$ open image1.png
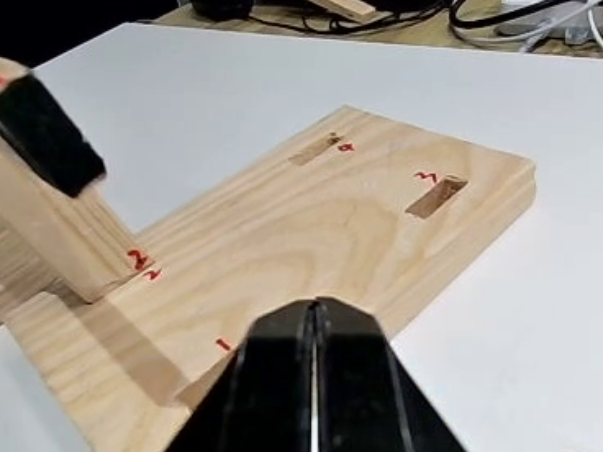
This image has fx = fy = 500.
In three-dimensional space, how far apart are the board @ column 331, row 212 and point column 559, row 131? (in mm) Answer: 156 mm
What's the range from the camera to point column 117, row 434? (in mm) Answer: 169 mm
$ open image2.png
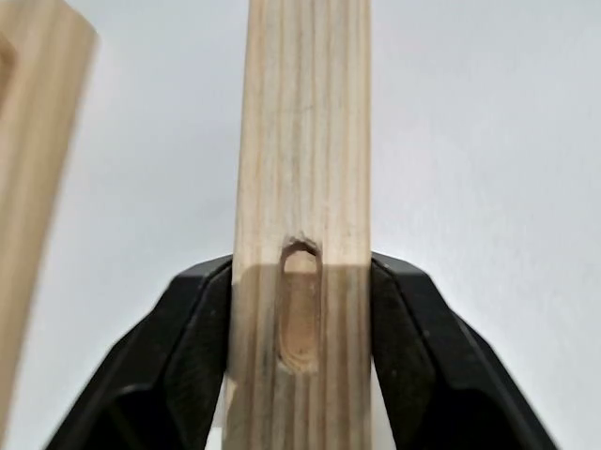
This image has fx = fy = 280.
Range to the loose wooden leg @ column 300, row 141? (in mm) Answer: 90 mm
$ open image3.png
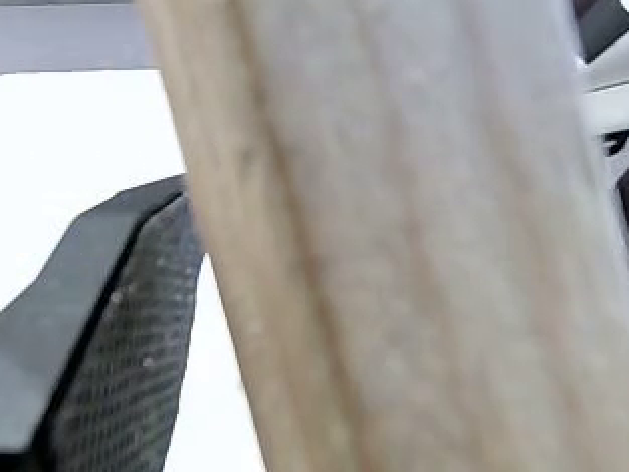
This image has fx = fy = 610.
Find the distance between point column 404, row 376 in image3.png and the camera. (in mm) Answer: 51 mm
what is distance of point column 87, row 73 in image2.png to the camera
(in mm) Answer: 169 mm
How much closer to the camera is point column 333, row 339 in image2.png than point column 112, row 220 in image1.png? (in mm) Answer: 152 mm
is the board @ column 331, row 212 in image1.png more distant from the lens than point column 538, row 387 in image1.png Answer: Yes
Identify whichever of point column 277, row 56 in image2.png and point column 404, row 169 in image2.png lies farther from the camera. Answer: Point column 404, row 169 in image2.png
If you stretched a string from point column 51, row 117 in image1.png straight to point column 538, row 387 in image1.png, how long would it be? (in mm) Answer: 178 mm
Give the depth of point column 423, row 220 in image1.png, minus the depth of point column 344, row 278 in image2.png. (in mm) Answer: 146 mm
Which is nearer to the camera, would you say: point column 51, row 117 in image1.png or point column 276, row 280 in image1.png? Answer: Point column 51, row 117 in image1.png
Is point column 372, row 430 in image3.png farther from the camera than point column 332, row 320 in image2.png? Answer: No
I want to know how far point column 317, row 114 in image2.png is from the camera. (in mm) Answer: 92 mm
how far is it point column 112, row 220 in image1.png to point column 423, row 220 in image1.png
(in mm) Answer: 142 mm
